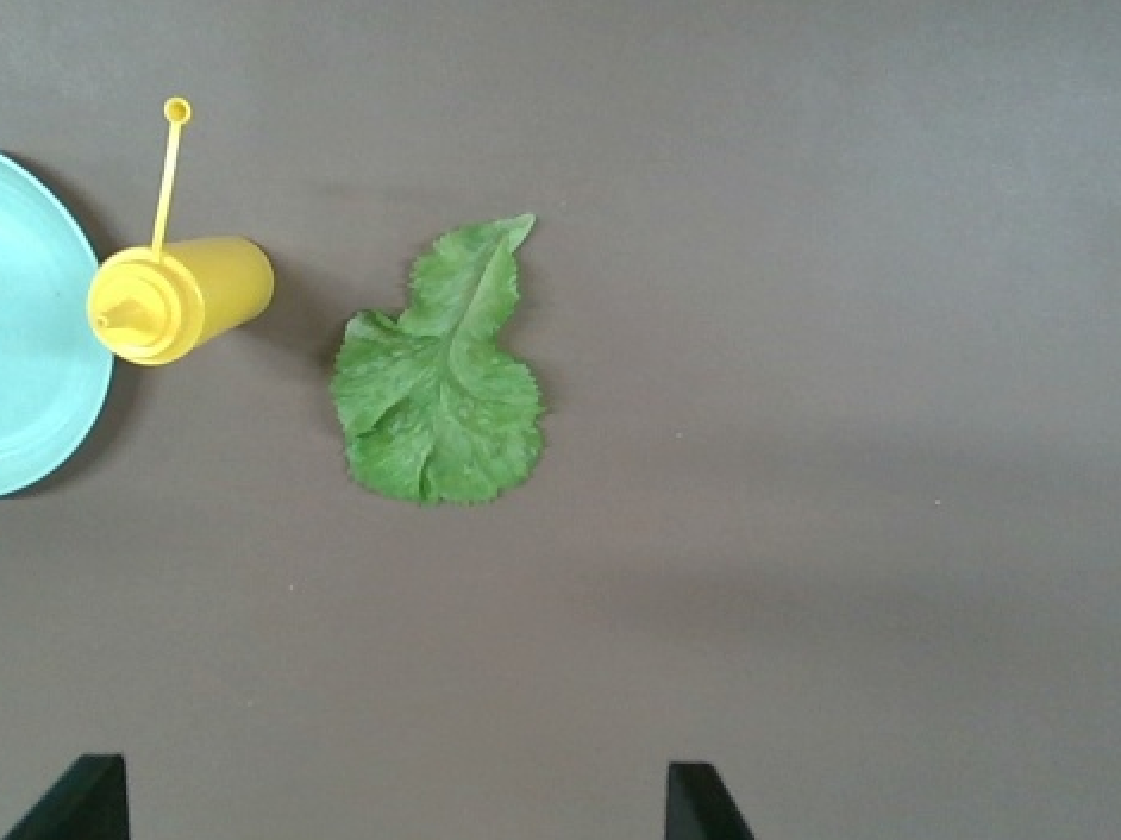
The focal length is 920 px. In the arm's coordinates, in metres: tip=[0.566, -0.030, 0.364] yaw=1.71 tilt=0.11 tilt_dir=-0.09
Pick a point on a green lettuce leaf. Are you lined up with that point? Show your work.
Green lettuce leaf: pixel (441, 372)
Where the gripper would land: (454, 414)
Gap right in the image ≈ -0.007 m
Gap up in the image ≈ 0.024 m
Image right, in the arm's axes = (cos(yaw), sin(yaw)) = (cos(1.71), sin(1.71)) = (-0.139, 0.990)
Image up, in the arm's axes = (-sin(yaw), cos(yaw)) = (-0.990, -0.139)
Move = gap right · image right + gap up · image up = -0.007 · (-0.139, 0.990) + 0.024 · (-0.990, -0.139) = (-0.023, -0.010) m
New position = tip + move = (0.566, -0.030) + (-0.023, -0.010) = (0.543, -0.040) m
Distance to move = √((-0.023)² + (-0.010)²) = 0.025 m
Lined up (within 0.02 m)? 0.025 ≥ 0.02, so no
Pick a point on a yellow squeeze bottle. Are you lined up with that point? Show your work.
Yellow squeeze bottle: pixel (186, 298)
Where the gripper would land: (454, 414)
Gap right in the image ≈ -0.103 m
Gap up in the image ≈ 0.073 m
Image right, in the arm's axes = (cos(yaw), sin(yaw)) = (cos(1.71), sin(1.71)) = (-0.139, 0.990)
Image up, in the arm's axes = (-sin(yaw), cos(yaw)) = (-0.990, -0.139)
Move = gap right · image right + gap up · image up = -0.103 · (-0.139, 0.990) + 0.073 · (-0.990, -0.139) = (-0.058, -0.112) m
New position = tip + move = (0.566, -0.030) + (-0.058, -0.112) = (0.508, -0.142) m
Distance to move = √((-0.058)² + (-0.112)²) = 0.126 m
Lined up (within 0.02 m)? 0.126 ≥ 0.02, so no
